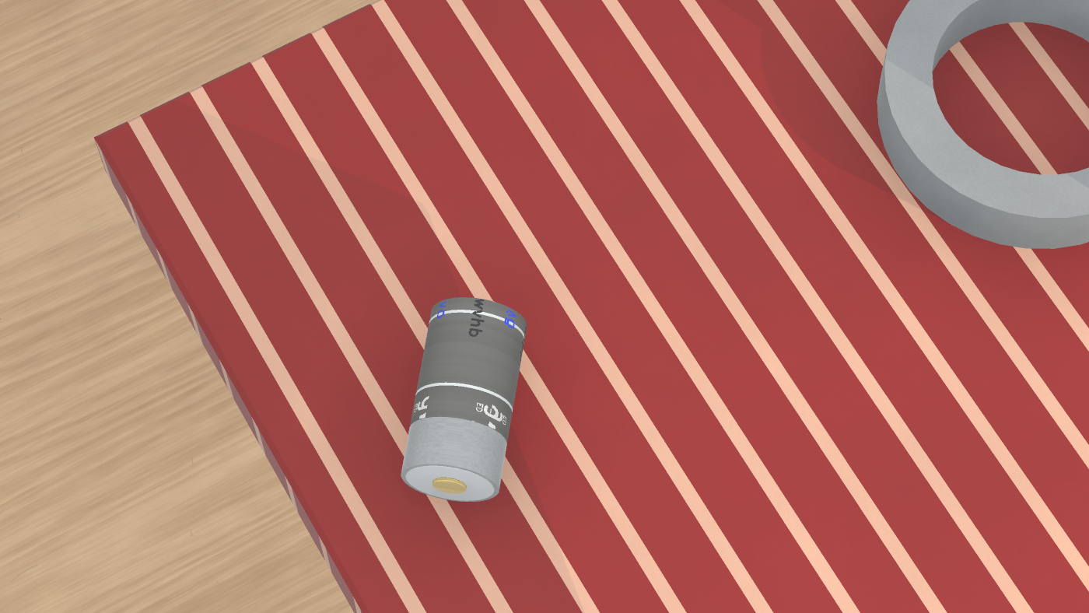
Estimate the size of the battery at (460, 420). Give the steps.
Real span ≈ 6.8 cm
Edge pixels: (447, 499), (481, 298)
Span in pixels = √((481 - 447)² + (499 - 298)²) = 204 px
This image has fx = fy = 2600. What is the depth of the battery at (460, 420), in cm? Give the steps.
Distance from the camera = focal length · real span / span in pixels = 2600 · 6.8 / 204 = 86.7 cm
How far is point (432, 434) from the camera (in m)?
0.851
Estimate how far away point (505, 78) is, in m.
0.943
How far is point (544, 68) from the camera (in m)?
0.945
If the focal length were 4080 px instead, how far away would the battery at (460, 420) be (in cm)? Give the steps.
Distance from the camera = focal length · real span / span in pixels = 4080 · 6.8 / 204 = 136.0 cm
